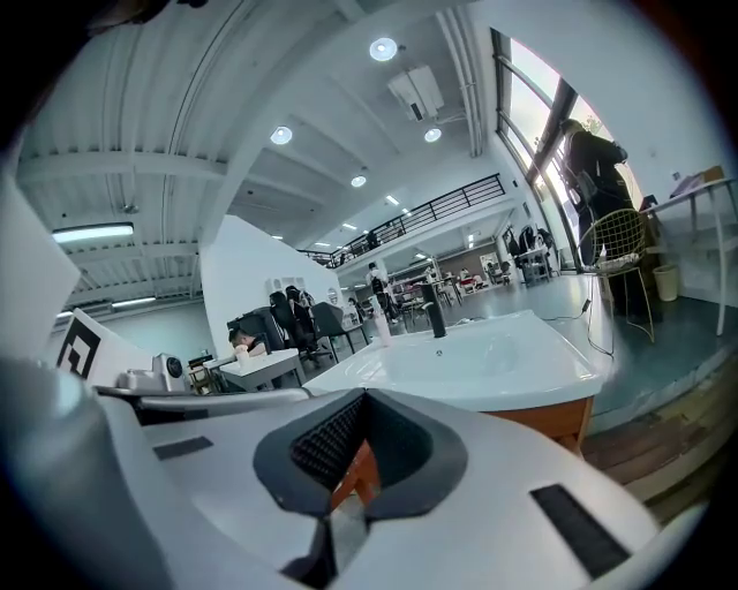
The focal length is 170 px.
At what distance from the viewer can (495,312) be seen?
2.19 metres

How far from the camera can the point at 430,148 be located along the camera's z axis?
4854mm

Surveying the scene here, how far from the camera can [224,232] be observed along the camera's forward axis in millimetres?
2971

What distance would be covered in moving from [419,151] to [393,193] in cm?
190.3

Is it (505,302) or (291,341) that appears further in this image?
(505,302)

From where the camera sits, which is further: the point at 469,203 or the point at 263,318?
the point at 469,203

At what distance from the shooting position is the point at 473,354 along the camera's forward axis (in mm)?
420

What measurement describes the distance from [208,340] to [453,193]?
872.7 cm

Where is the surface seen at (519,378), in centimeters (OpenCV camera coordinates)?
(22.3, 11.1, 19.9)

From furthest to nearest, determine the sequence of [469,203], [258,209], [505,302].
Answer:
[258,209]
[469,203]
[505,302]

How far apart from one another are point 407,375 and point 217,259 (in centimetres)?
383.2

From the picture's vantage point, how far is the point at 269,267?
12.688ft

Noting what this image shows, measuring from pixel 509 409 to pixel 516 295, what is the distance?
3.75 metres

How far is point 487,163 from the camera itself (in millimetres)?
4261

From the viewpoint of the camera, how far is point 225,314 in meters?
2.46

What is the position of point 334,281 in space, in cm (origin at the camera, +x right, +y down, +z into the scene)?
(-116.6, -75.7, 594.6)

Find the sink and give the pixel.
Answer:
(483,369)

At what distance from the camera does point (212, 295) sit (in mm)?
2246
